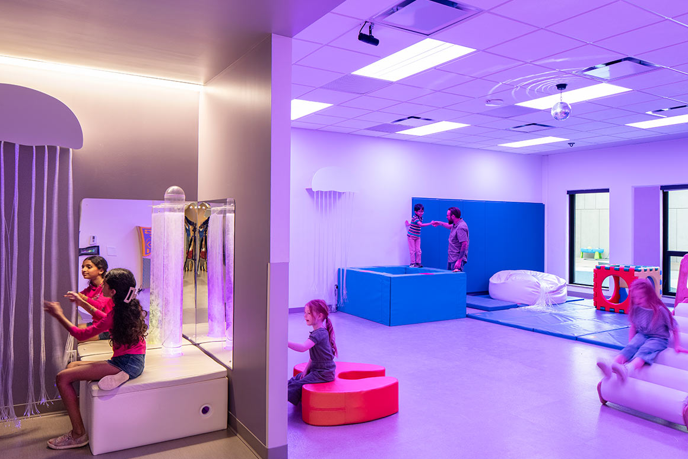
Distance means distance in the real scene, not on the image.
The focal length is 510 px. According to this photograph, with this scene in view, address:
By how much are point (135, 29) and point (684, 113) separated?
25.3ft

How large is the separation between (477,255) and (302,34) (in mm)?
7254

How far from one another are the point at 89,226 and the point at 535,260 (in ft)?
33.0

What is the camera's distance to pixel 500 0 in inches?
152

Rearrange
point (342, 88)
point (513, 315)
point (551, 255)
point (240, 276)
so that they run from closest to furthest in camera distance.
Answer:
point (240, 276)
point (342, 88)
point (513, 315)
point (551, 255)

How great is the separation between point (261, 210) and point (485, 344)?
4328 mm

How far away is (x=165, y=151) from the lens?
436 cm

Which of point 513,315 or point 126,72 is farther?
point 513,315

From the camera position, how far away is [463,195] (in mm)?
10702

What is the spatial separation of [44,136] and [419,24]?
10.2 ft

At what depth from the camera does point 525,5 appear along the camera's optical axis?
3948 millimetres

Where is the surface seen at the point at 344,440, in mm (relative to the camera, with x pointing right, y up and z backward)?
(4, -1495, -3580)

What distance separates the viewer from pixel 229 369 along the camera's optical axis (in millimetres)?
3770

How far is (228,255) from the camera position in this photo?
3.86 metres

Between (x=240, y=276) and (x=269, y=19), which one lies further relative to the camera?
(x=240, y=276)

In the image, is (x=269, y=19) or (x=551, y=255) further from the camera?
(x=551, y=255)

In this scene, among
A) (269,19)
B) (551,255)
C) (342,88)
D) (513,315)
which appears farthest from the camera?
(551,255)

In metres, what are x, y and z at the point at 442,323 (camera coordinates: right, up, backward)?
(1.53, -1.47, -7.91)

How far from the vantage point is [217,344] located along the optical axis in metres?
4.00

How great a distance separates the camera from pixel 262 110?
3322 mm

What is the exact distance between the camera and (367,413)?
3.92 m

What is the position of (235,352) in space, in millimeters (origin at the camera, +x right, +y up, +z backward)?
(-789, -893, -3666)

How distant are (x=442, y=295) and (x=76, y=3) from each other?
6647 mm
